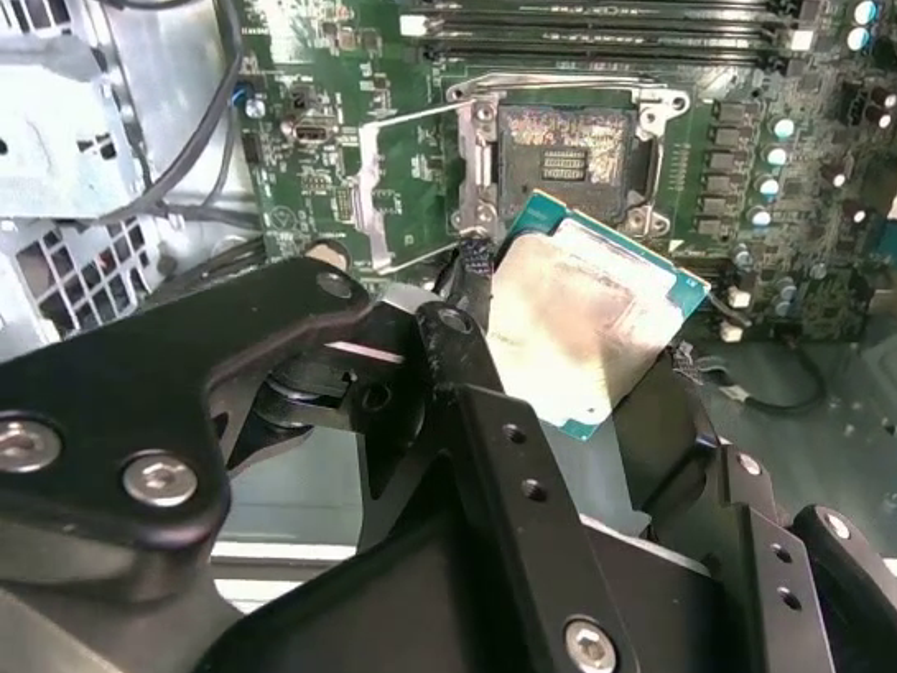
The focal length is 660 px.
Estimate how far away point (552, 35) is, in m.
0.260
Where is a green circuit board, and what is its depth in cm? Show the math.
Position in the image: (367, 92)
Edge pixels: (247, 157), (886, 157)
Apparent size = 886 - 247 = 639 px
Real size: about 28.1 cm
Distance = focal length * real size / apparent size = 660 * 28.1 / 639 = 29.0 cm
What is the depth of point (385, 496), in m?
0.100
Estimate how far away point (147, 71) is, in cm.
28.5
